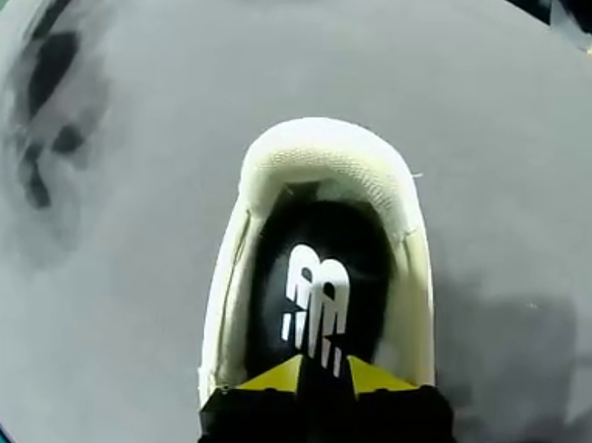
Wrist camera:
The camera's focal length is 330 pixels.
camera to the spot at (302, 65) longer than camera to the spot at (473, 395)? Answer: Yes
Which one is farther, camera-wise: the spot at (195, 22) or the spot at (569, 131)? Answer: The spot at (195, 22)
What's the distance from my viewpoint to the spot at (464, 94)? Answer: About 19.7 cm
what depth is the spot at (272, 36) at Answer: About 22.1 cm
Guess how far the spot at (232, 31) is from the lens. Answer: About 22.6 cm
